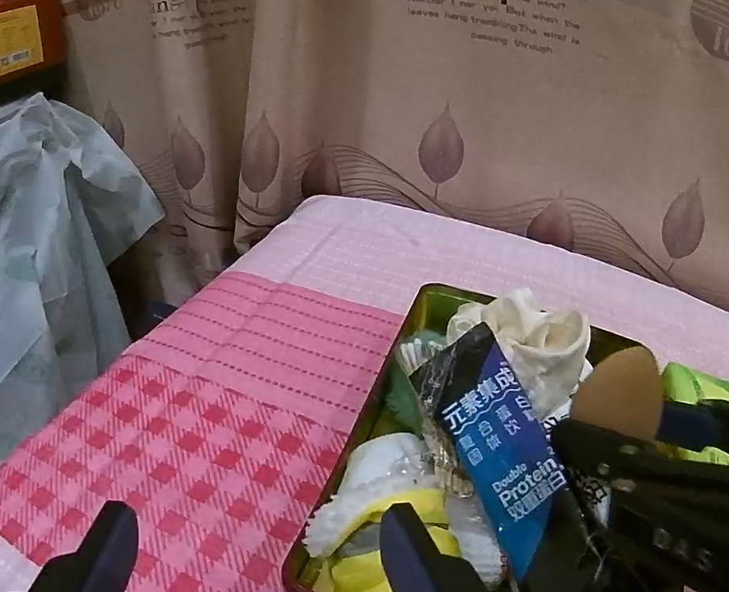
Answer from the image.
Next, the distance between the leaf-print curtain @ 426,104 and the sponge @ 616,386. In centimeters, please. 41.1 cm
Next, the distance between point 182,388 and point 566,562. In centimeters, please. 24.5 cm
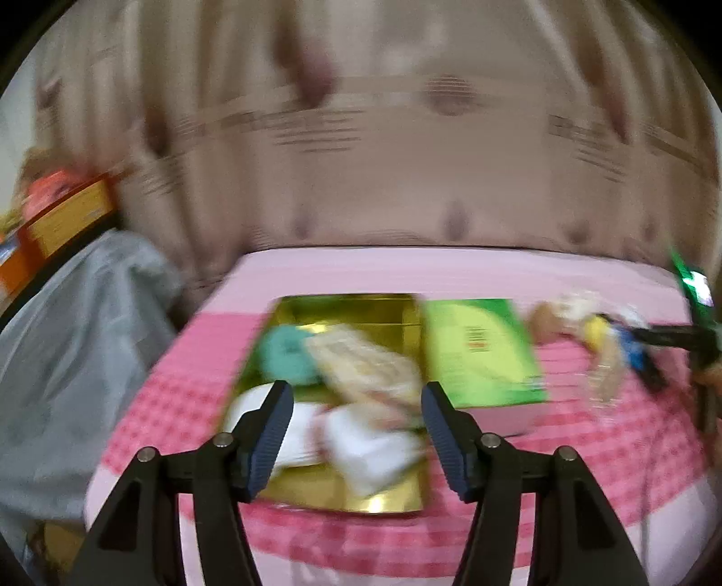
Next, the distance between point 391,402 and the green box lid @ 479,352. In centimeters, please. 8.2 cm
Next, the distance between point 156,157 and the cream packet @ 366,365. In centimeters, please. 54.4 cm
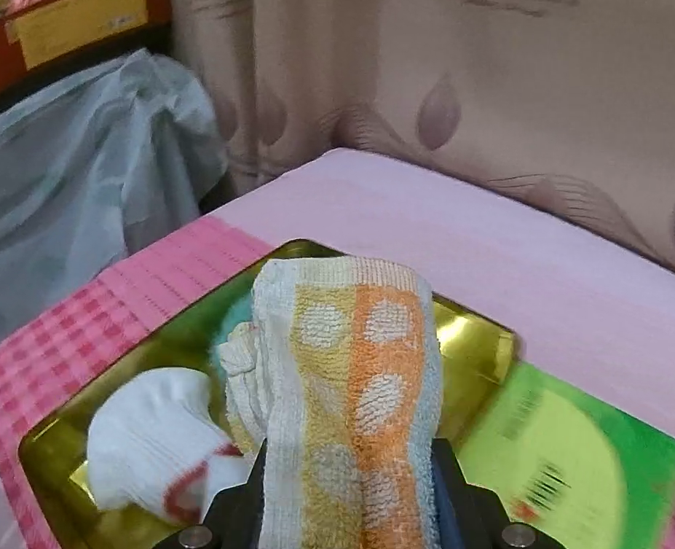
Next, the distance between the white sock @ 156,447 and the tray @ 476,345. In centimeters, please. 17.7 cm
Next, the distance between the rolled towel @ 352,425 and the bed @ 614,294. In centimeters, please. 30.5 cm
